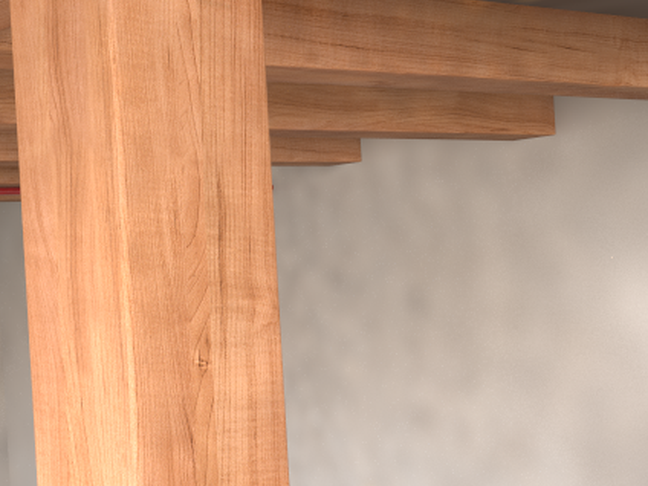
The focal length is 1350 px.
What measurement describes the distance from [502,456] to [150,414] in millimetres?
5978

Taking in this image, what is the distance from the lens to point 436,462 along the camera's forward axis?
809 centimetres

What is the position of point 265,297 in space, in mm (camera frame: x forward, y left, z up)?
(2113, 92, -85)

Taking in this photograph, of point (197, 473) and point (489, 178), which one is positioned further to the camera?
point (489, 178)

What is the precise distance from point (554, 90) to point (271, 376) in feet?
11.2

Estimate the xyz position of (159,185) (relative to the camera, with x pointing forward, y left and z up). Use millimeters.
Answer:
(1985, 242, 85)

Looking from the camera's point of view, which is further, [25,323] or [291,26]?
[25,323]

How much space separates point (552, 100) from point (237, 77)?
5465mm

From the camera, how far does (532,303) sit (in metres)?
7.53

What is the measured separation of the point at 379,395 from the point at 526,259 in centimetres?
143

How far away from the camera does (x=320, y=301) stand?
878 centimetres

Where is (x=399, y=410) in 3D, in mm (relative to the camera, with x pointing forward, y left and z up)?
(8293, -453, -1017)

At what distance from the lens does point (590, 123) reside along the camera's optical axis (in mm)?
7223

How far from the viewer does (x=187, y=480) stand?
199 centimetres

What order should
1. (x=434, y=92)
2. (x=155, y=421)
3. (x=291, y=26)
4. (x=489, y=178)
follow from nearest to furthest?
(x=155, y=421) → (x=291, y=26) → (x=434, y=92) → (x=489, y=178)

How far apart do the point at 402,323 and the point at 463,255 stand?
641mm

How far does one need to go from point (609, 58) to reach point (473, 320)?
2.86 m

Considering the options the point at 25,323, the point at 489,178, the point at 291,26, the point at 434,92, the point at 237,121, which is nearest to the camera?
the point at 237,121

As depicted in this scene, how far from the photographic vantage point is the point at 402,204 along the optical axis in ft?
27.0

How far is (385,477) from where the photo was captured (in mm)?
8399

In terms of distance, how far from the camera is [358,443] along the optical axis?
8.57 meters

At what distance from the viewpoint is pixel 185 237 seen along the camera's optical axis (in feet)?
6.60
